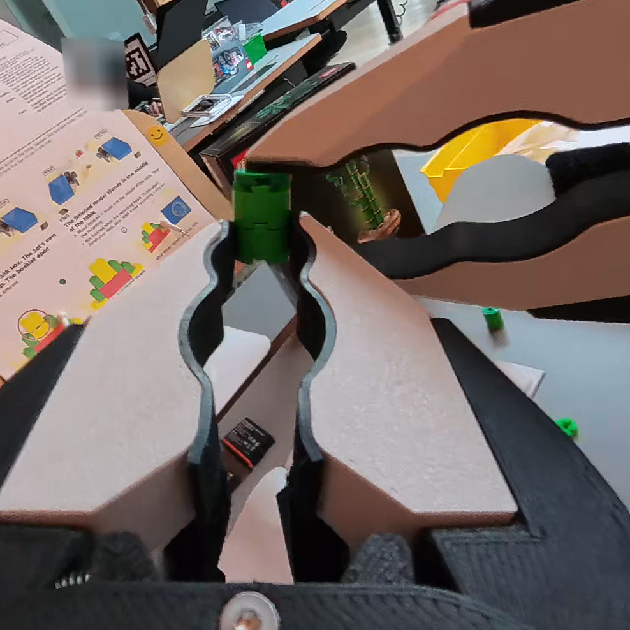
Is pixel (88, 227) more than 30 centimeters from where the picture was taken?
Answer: yes
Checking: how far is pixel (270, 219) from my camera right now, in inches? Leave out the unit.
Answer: 5.2
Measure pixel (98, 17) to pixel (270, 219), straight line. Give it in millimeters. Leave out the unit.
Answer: 4767
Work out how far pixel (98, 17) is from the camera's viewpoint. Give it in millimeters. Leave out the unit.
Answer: 3827
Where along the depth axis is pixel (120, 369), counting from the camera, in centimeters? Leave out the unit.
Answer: 8.3
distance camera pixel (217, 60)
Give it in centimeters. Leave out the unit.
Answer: 217.2
